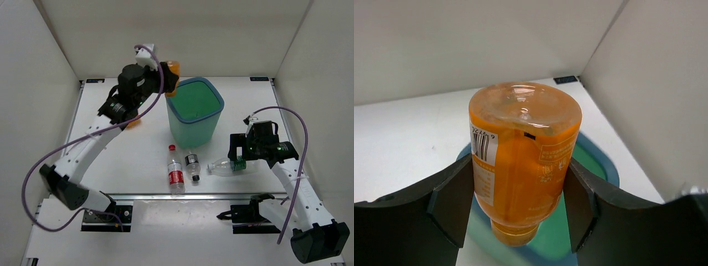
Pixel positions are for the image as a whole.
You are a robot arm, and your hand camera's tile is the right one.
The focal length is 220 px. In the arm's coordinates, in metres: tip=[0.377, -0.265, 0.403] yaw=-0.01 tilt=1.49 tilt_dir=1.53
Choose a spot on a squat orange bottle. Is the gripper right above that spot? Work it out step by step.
Squat orange bottle: at (522, 150)
Going straight down, the gripper lands at: (518, 159)
Offset right in the image ≈ -0.011 m
Offset up in the image ≈ -0.019 m (measured parallel to the ground, though from here the point appears above the landing spot)
Image right, in the arm's axes = (cos(yaw), sin(yaw)) = (cos(-0.01), sin(-0.01)) = (1.000, -0.010)
Image up, in the arm's axes = (-sin(yaw), cos(yaw)) = (0.010, 1.000)
Move = offset right × image right + offset up × image up = -0.011 × (1.000, -0.010) + (-0.019) × (0.010, 1.000) = (-0.011, -0.019) m
Target = tip + move = (0.377, -0.265) + (-0.011, -0.019) = (0.366, -0.284) m
Length of the move = √((-0.011)² + (-0.019)²) = 0.022 m
Lined up (within 0.02 m)? 0.022 ≥ 0.02, so no
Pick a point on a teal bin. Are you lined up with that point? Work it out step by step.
Teal bin: at (606, 168)
Going straight down, the gripper lands at: (518, 159)
Offset right in the image ≈ 0.192 m
Offset up in the image ≈ 0.088 m (measured parallel to the ground, though from here the point appears below the landing spot)
Image right, in the arm's axes = (cos(yaw), sin(yaw)) = (cos(-0.01), sin(-0.01)) = (1.000, -0.010)
Image up, in the arm's axes = (-sin(yaw), cos(yaw)) = (0.010, 1.000)
Move = offset right × image right + offset up × image up = 0.192 × (1.000, -0.010) + 0.088 × (0.010, 1.000) = (0.193, 0.086) m
Target = tip + move = (0.377, -0.265) + (0.193, 0.086) = (0.570, -0.179) m
Length of the move = √(0.193² + 0.086²) = 0.211 m
Lined up (within 0.02 m)? 0.211 ≥ 0.02, so no
